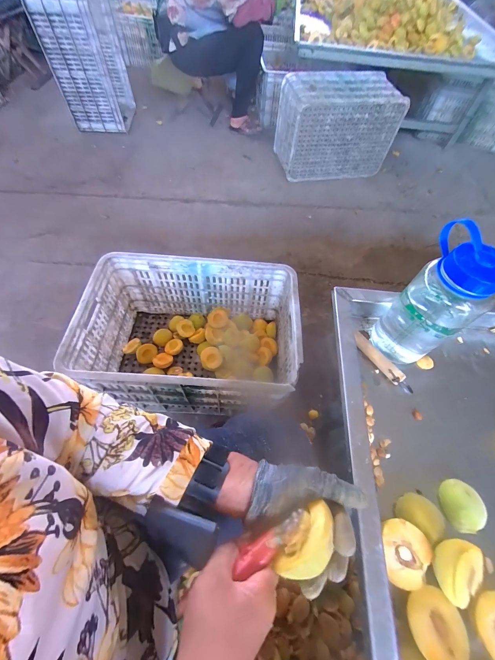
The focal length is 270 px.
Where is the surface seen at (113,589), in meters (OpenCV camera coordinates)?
(-0.121, 0.234, 0.243)

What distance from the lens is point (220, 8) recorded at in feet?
3.867

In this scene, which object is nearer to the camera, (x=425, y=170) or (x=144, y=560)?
(x=144, y=560)

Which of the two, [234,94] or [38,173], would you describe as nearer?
[38,173]

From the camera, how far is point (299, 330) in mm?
632

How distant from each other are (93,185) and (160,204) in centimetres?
31.5

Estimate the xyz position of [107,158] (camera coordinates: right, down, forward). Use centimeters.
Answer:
(-72.3, -88.6, 138.8)

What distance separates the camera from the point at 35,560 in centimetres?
15.9

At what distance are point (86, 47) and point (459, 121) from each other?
1945 mm

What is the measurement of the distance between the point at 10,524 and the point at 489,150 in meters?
2.418

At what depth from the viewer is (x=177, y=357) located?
34.23 inches

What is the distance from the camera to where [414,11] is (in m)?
1.178

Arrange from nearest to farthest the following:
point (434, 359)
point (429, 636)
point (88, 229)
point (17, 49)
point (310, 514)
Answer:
1. point (310, 514)
2. point (429, 636)
3. point (434, 359)
4. point (88, 229)
5. point (17, 49)

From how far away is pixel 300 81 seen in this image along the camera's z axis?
46.20 inches

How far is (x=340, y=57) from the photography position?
114.6 centimetres

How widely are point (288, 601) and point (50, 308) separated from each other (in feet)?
3.424

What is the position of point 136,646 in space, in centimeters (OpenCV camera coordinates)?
(-9.9, 28.1, 24.0)

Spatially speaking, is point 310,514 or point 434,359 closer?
point 310,514

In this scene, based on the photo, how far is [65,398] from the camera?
24.6cm

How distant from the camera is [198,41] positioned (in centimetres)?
132.0

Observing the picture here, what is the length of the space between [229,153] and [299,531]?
170.3 centimetres

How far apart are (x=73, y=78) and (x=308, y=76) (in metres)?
1.110

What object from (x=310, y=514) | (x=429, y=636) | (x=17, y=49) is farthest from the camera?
(x=17, y=49)
